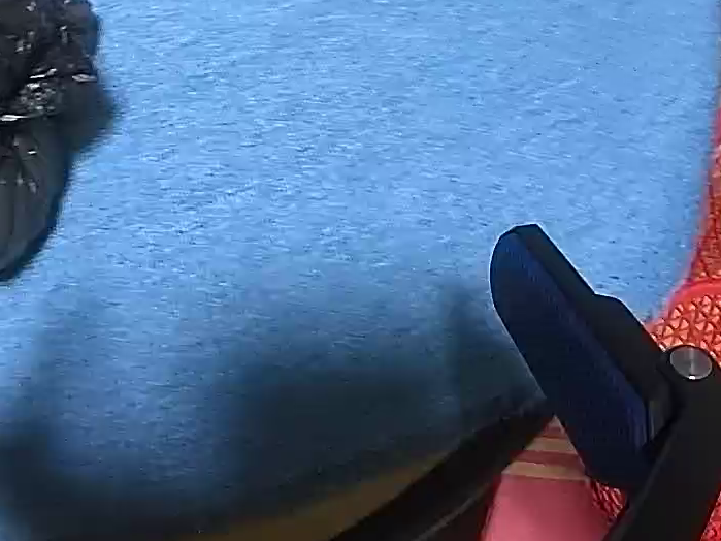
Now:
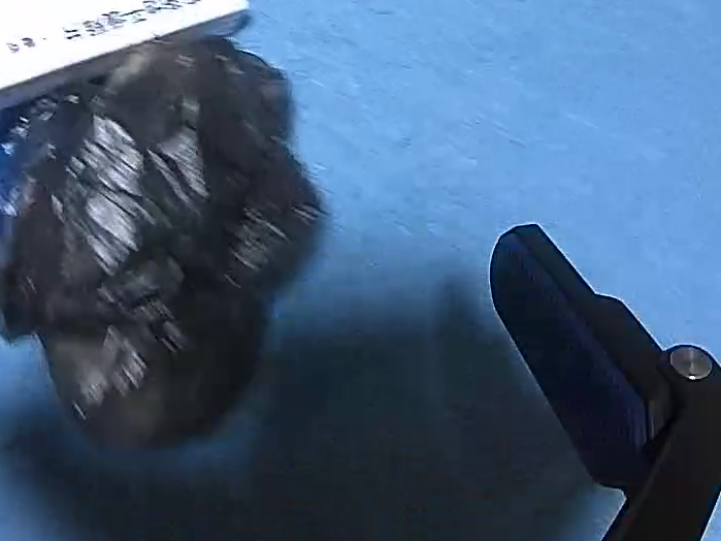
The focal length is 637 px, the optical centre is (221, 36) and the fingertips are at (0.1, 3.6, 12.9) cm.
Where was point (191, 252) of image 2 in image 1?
out of view
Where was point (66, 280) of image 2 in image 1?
out of view
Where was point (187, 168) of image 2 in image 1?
out of view
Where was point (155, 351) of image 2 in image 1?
out of view
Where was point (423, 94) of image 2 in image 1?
[215, 9]
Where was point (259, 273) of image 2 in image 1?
[43, 114]
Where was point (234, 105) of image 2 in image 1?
out of view
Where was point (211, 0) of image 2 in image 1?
out of view
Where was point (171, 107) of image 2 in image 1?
out of view
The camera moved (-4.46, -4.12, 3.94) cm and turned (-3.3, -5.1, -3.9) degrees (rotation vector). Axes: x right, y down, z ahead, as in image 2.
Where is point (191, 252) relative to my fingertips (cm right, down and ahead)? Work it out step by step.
In image 1: out of view, so can't triangulate
Estimated depth ≈ 12.8 cm
Right of the camera ≈ -0.6 cm
Down from the camera ≈ 4.5 cm
Offset = (right, down, depth) - fingertips = (-0.6, 4.5, 12.8) - (0.1, 3.6, 12.9) = (-0.7, 0.9, -0.1) cm
Would closing now pinch that exact spot? yes
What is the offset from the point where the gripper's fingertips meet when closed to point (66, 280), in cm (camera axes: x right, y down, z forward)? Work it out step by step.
In image 1: out of view, so can't triangulate
Estimated depth ≈ 12.3 cm
Right of the camera ≈ -3.2 cm
Down from the camera ≈ 5.1 cm
Offset = (right, down, depth) - fingertips = (-3.2, 5.1, 12.3) - (0.1, 3.6, 12.9) = (-3.3, 1.5, -0.6) cm
Would closing now pinch that exact spot? maybe
